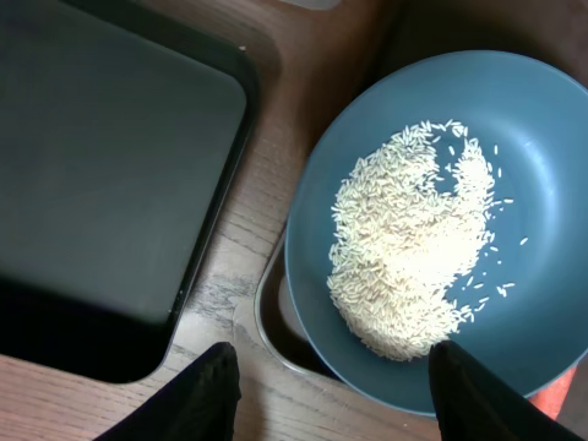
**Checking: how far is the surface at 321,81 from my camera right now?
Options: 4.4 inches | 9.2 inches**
9.2 inches

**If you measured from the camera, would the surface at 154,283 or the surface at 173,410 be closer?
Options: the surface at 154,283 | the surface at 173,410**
the surface at 173,410

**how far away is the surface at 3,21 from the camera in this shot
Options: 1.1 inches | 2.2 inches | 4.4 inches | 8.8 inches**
8.8 inches

